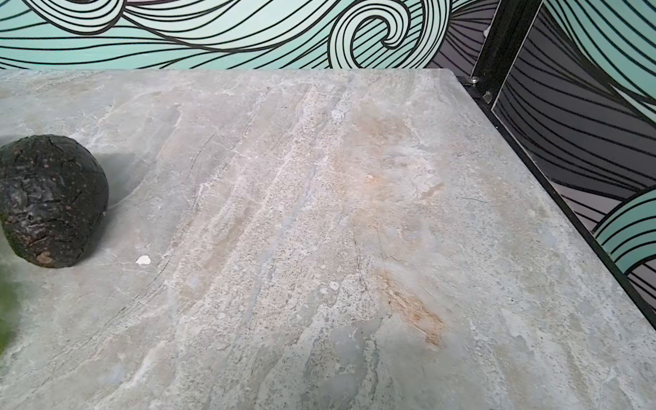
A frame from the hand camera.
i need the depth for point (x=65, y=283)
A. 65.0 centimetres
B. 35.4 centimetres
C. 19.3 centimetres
C
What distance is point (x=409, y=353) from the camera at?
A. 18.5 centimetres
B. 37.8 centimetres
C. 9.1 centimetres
A
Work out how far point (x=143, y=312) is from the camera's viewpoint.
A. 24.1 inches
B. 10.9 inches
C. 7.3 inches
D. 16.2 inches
C
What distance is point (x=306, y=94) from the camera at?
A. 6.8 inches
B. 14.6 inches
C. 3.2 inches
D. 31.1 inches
B
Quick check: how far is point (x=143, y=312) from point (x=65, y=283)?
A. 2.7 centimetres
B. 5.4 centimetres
B
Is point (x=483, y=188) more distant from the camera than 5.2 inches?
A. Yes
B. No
A
